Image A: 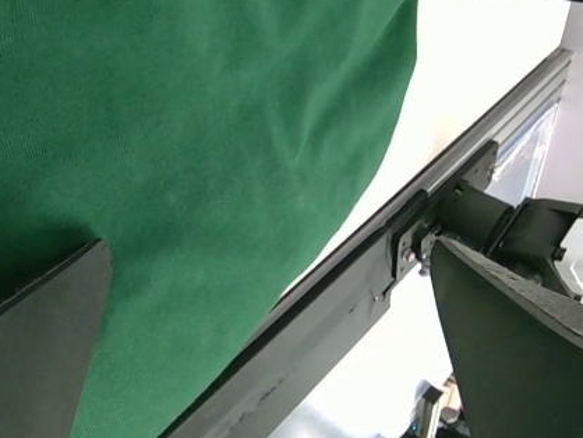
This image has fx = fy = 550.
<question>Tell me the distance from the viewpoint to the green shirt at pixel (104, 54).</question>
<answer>It's 126 mm away.</answer>
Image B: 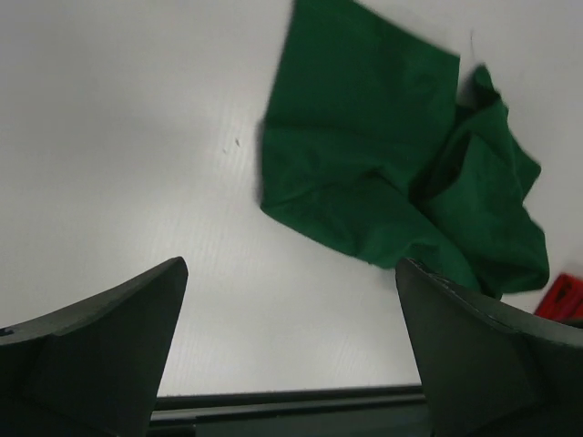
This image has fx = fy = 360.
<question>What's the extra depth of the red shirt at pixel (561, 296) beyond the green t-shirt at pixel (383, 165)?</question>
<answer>248 mm farther.</answer>
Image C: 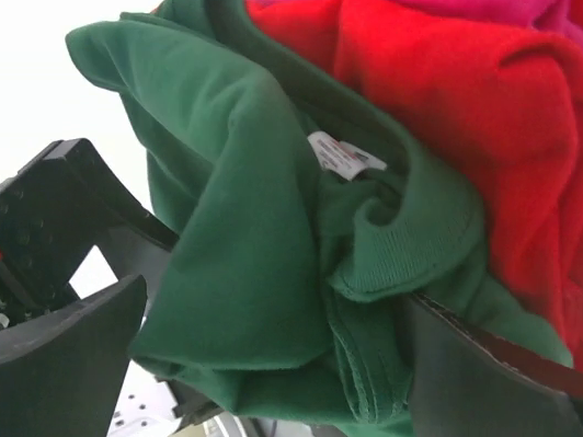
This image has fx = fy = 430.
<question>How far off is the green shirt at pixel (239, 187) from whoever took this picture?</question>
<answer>I'd say 121 mm.</answer>
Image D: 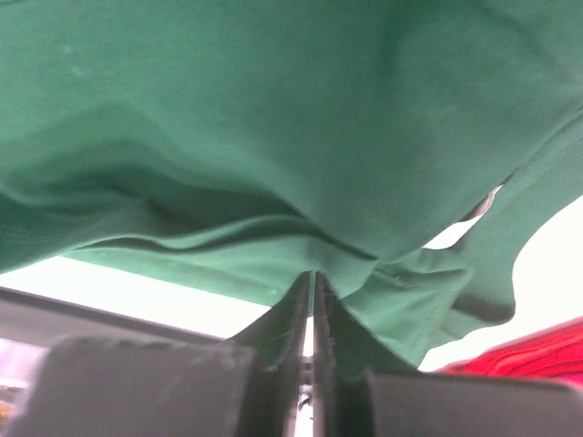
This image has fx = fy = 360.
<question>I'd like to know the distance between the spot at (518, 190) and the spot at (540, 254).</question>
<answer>52 mm</answer>
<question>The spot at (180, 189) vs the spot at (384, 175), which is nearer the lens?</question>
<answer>the spot at (384, 175)</answer>
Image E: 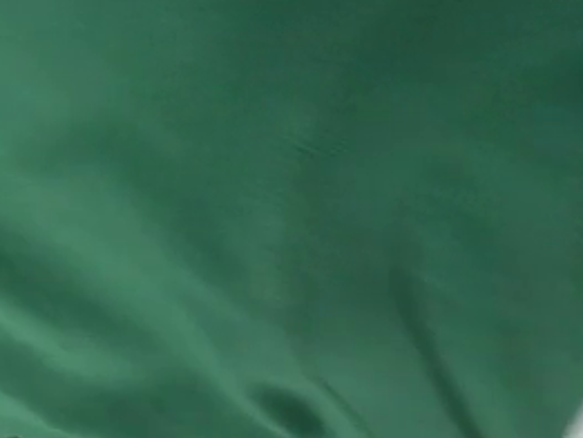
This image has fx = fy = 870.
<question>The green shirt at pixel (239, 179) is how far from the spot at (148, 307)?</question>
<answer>Somewhere around 45 mm.</answer>
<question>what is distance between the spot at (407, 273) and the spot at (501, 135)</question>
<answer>About 35 mm, straight-line.</answer>
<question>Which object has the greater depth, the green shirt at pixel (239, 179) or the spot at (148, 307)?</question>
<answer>The spot at (148, 307) is further.</answer>
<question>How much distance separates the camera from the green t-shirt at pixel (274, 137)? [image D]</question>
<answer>Somewhere near 101 mm.</answer>
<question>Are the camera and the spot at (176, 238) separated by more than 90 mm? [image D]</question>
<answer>Yes</answer>
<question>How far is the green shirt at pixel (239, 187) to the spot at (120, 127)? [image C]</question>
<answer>668 mm</answer>
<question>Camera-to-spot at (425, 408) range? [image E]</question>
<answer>The camera is 188 mm from the spot at (425, 408).</answer>
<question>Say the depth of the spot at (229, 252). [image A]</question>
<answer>It's about 188 mm away.</answer>
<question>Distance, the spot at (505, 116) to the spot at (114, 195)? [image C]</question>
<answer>Around 156 mm, point to point.</answer>
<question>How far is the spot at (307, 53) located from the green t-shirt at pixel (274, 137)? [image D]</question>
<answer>25 mm or so.</answer>
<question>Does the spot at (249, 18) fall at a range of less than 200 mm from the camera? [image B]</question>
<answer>No</answer>
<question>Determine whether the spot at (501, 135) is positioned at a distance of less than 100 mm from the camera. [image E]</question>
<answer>No</answer>
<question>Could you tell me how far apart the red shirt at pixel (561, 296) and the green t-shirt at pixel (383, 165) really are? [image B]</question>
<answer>Roughly 468 mm in a straight line.</answer>
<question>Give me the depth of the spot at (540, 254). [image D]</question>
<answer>Close to 149 mm.</answer>
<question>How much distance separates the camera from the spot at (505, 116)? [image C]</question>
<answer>It's roughly 105 mm from the lens.</answer>
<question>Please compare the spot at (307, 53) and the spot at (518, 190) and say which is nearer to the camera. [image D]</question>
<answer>The spot at (307, 53) is nearer.</answer>
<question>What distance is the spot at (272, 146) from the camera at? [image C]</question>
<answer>I'd say 123 mm.</answer>
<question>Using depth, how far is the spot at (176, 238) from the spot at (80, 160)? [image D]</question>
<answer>Around 42 mm.</answer>
